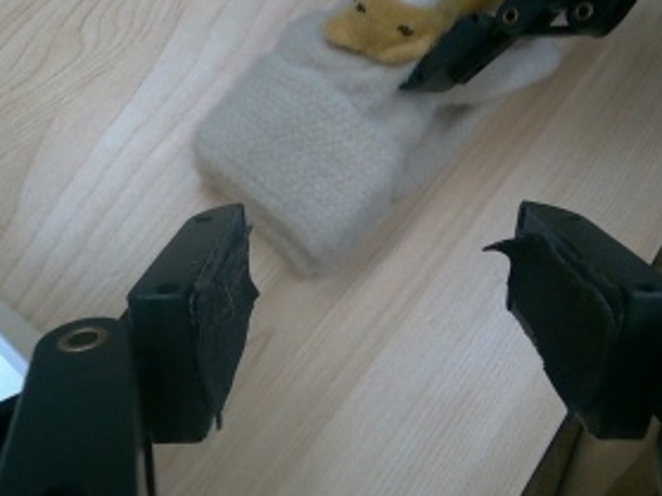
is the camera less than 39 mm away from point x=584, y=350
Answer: No
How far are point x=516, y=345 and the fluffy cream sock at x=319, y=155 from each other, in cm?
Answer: Approx. 12.4 cm
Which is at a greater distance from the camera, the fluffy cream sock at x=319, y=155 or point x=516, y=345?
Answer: Point x=516, y=345
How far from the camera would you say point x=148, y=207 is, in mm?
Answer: Approx. 224 mm
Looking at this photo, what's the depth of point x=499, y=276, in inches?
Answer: Approx. 9.4 in
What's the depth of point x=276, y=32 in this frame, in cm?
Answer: Approx. 25.8 cm
